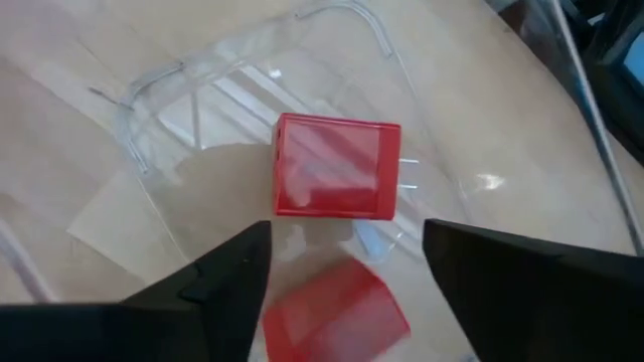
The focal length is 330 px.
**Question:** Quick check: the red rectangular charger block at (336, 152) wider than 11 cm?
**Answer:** no

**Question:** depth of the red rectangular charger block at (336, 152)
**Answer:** 14.7 cm

